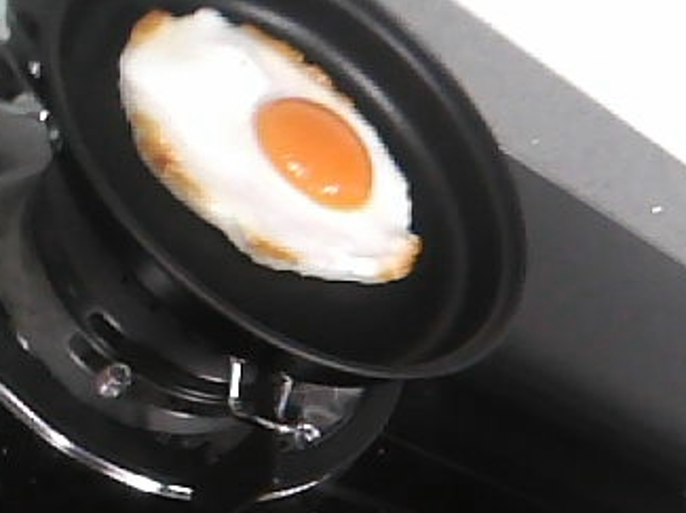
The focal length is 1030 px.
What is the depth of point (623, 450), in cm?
47.9
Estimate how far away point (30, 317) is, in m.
0.310
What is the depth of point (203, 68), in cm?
31.7
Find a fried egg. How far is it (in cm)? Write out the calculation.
Position in the image: (241, 125)
Endpoints: (130, 38), (412, 266)
Span in the image = sqrt((412 - 130)^2 + (266 - 38)^2) = 363 px
Actual span ≈ 10.8 cm
Depth = focal length * actual span / span in the image = 1030 * 10.8 / 363 = 30.6 cm
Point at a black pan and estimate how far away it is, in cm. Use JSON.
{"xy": [421, 326], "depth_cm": 33.5}
